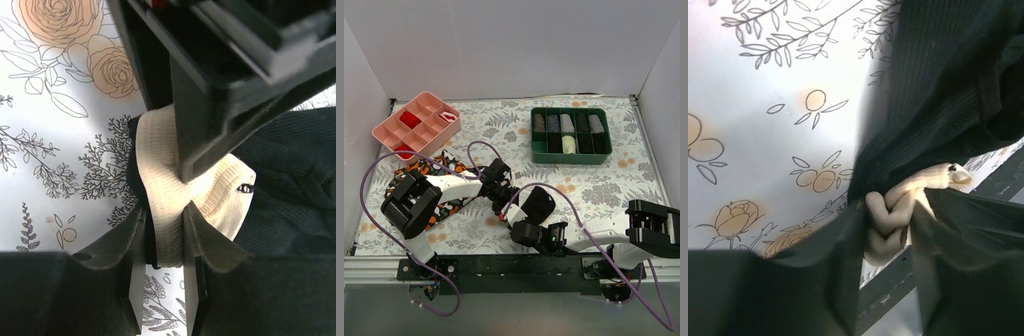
The cream waistband at 909,194, left of the hand or right of it?
=> right
distance camera the cream waistband at 909,194
Answer in m. Roughly is fine.
=> roughly 0.14 m
